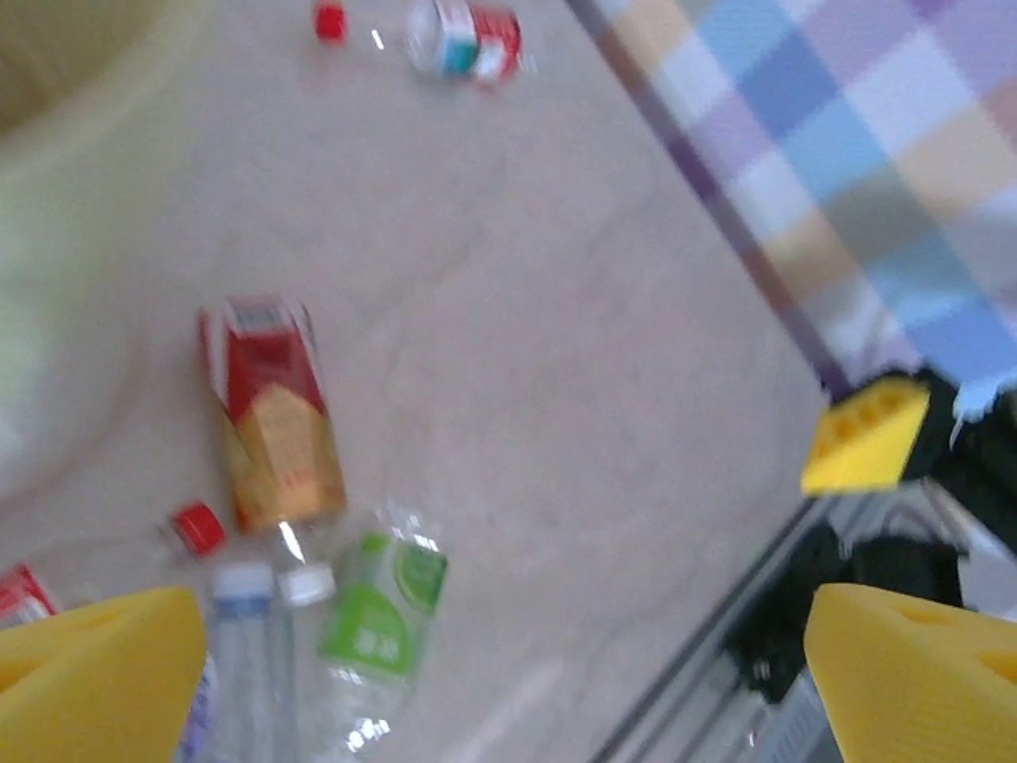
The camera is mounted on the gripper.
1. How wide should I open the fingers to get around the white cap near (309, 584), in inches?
Around 1.1 inches
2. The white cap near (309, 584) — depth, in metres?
Around 0.357 metres
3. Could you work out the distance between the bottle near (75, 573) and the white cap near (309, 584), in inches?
Around 4.9 inches
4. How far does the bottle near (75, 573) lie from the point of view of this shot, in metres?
Around 0.335 metres
